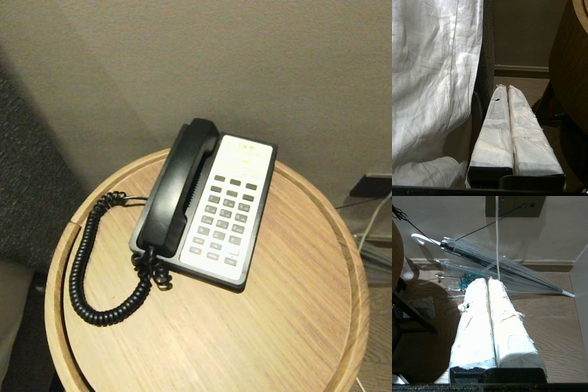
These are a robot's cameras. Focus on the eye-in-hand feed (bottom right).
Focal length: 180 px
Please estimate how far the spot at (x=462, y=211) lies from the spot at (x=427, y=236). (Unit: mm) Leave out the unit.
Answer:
196
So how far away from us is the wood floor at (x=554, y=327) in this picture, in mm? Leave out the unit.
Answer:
769
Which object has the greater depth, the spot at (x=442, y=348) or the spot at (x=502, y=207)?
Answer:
spot at (x=442, y=348)
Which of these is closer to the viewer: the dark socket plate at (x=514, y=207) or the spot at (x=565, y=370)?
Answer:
dark socket plate at (x=514, y=207)
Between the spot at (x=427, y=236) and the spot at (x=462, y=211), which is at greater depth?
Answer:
spot at (x=427, y=236)
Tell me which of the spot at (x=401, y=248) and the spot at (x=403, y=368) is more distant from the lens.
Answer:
spot at (x=403, y=368)
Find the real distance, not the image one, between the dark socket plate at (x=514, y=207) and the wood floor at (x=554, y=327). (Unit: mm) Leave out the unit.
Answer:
504
